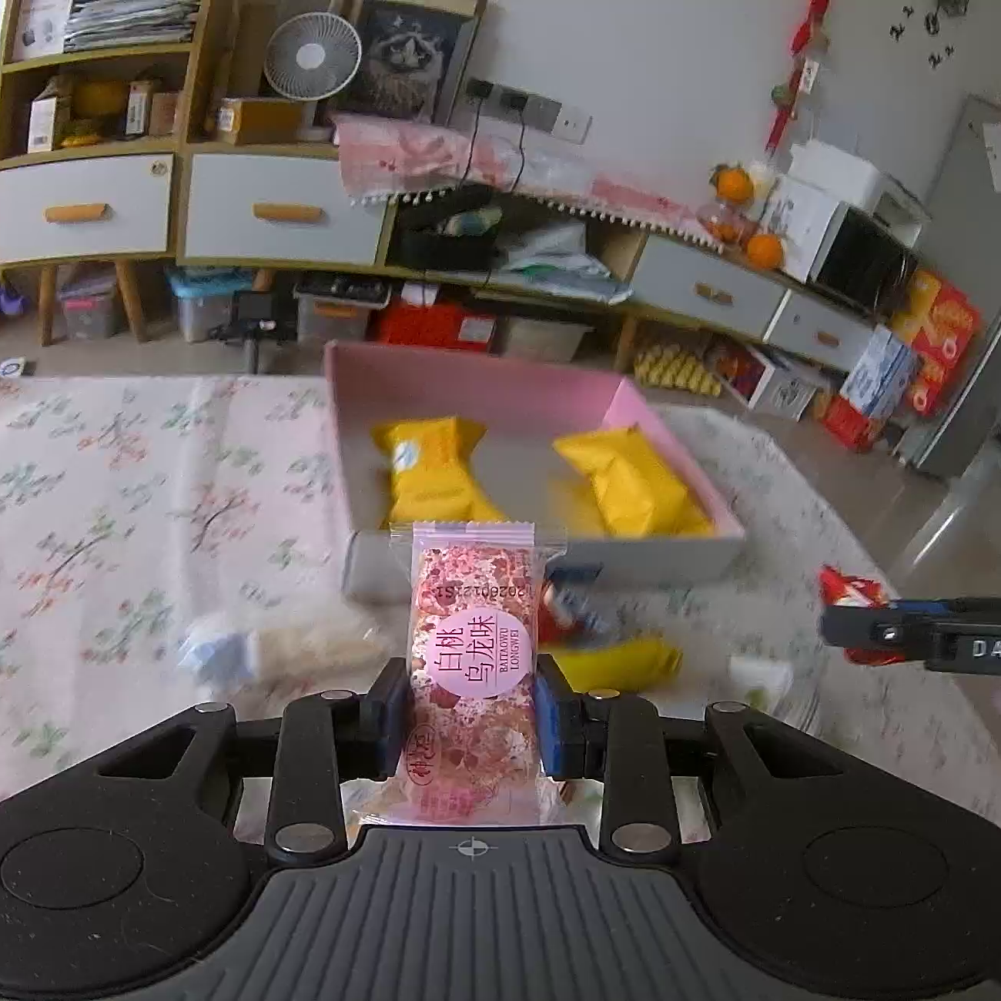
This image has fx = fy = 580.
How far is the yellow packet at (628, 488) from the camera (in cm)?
38.4
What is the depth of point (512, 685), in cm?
12.9
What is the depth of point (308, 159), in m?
0.79
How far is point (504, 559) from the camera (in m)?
0.15
